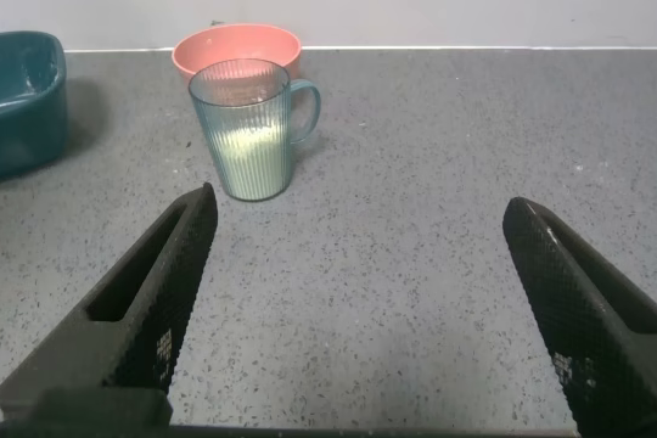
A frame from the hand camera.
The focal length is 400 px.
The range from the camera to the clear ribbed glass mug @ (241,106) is 0.308 m.
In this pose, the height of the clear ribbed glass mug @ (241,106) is 0.107 m.
